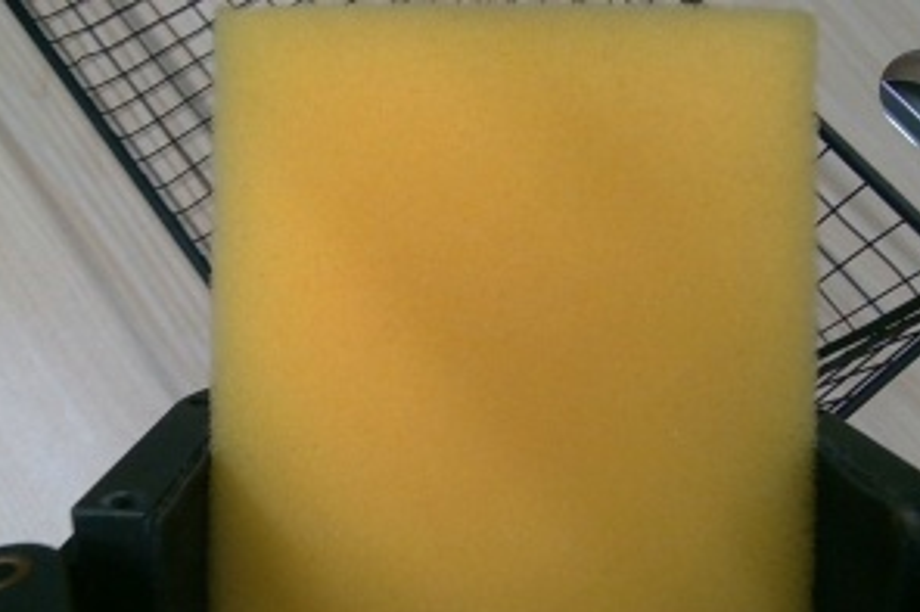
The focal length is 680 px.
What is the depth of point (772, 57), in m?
0.07
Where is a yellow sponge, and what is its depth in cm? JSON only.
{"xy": [514, 424], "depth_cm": 7.2}
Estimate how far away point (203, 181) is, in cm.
24.5
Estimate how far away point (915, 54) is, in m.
0.27
